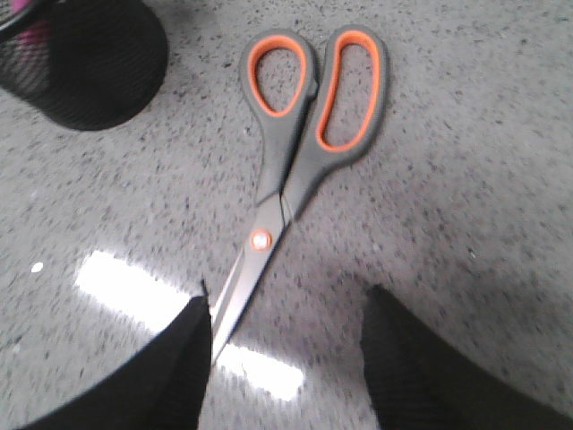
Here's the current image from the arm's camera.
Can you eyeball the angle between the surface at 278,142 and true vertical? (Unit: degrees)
85 degrees
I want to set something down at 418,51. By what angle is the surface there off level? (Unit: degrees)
0 degrees
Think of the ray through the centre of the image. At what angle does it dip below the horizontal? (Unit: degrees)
81 degrees
